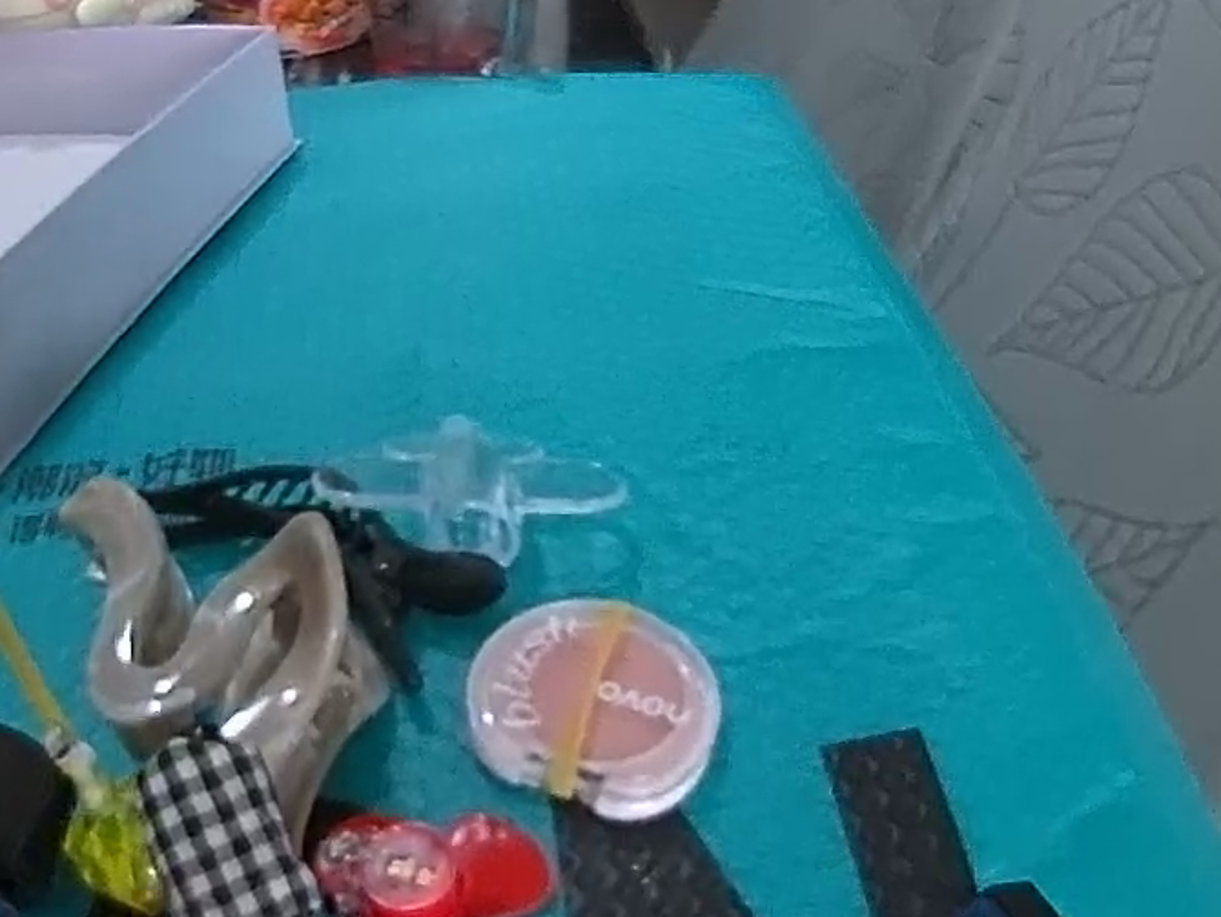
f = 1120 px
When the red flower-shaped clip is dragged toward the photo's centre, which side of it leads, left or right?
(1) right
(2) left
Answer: 1
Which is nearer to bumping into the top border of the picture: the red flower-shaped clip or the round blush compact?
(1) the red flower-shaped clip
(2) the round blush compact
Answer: 2
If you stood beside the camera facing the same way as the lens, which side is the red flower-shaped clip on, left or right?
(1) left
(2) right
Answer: 1
